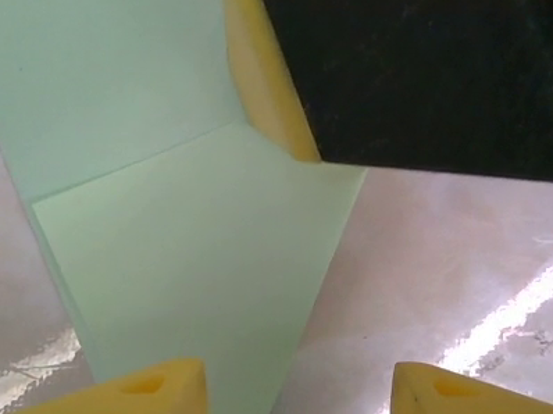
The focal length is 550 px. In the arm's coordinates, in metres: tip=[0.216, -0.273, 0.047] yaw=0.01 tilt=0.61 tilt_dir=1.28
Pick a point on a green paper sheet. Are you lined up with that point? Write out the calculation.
Green paper sheet: pixel (192, 252)
Going straight down, the gripper lands at: (270, 352)
Error right in the picture ~ -0.018 m
Error up in the picture ~ 0.023 m
Picture right, in the arm's axes = (cos(yaw), sin(yaw)) = (cos(0.01), sin(0.01)) = (1.000, 0.010)
Picture up, in the arm's axes = (-sin(yaw), cos(yaw)) = (-0.010, 1.000)
Move = error right * picture right + error up * picture up = -0.018 * (1.000, 0.010) + 0.023 * (-0.010, 1.000) = (-0.018, 0.023) m
Target = tip + move = (0.216, -0.273) + (-0.018, 0.023) = (0.198, -0.250) m
Distance to move = sqrt((-0.018)**2 + 0.023**2) = 0.029 m
Lined up (within 0.02 m)? 0.029 >= 0.02, so no
